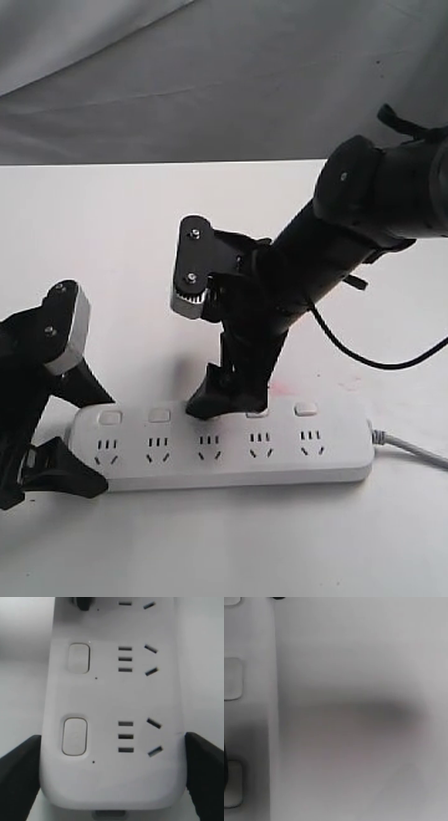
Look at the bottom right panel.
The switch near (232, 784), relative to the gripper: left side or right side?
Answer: Left
